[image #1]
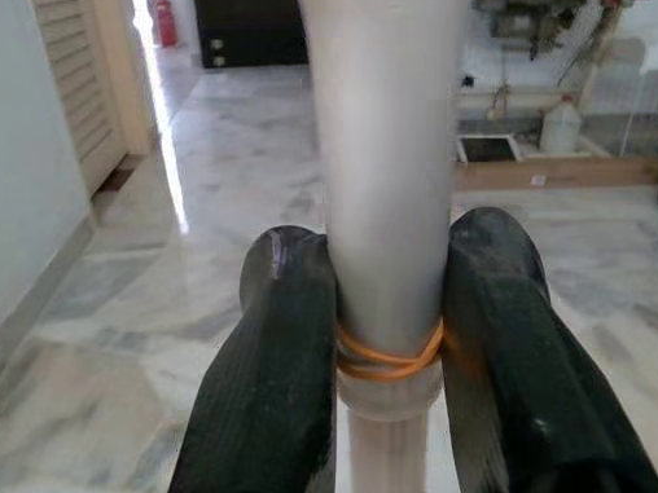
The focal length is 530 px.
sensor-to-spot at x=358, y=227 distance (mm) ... 80
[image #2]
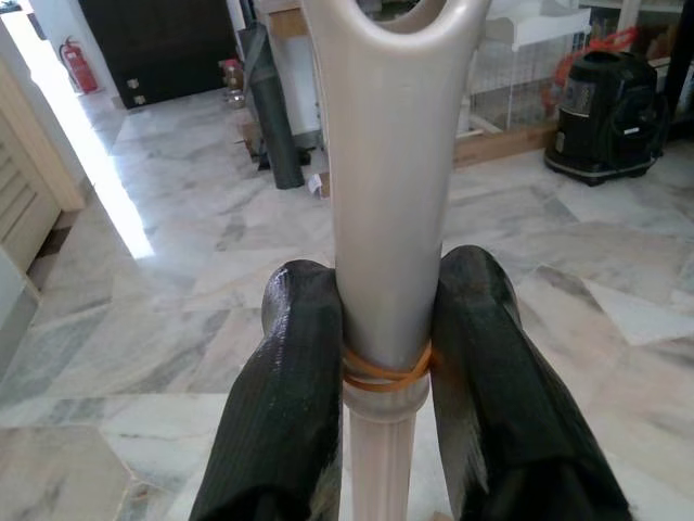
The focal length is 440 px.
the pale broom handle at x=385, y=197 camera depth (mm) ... 69
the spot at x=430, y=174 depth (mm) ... 69
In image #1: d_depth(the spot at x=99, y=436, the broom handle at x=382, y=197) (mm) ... 974
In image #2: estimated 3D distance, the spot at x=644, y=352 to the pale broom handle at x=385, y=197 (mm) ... 1179
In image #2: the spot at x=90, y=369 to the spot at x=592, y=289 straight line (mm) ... 1387
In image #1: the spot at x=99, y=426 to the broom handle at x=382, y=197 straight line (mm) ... 1155
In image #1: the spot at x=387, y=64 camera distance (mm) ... 66
